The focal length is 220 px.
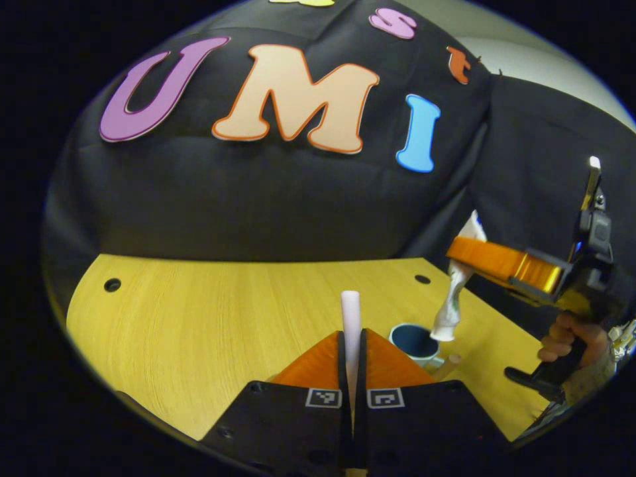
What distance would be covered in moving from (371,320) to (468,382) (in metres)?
0.310

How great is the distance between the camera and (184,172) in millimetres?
396

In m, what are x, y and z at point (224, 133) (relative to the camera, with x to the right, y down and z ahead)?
(-0.217, -0.258, 0.383)

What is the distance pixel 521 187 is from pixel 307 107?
83.4 cm

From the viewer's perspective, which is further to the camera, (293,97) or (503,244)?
(503,244)

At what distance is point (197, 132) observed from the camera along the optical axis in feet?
1.159

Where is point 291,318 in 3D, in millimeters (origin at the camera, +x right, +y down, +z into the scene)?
(-67, 209, 458)

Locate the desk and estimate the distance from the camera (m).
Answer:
[196, 318], 0.382 m

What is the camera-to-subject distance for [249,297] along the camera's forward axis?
498 millimetres

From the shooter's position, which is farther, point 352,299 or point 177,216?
point 177,216

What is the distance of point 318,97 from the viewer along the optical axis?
40.6 centimetres

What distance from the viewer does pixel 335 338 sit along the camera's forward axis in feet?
0.410

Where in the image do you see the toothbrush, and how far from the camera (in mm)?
[350, 315], 128 mm

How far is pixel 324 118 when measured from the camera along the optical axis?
17.61 inches

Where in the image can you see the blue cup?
(415, 342)

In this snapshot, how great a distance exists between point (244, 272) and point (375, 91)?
693mm

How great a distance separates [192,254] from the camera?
0.521 m

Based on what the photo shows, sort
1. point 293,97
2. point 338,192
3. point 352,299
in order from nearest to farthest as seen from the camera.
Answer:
1. point 352,299
2. point 293,97
3. point 338,192

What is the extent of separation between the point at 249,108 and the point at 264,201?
0.874 ft

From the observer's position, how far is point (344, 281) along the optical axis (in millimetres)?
648
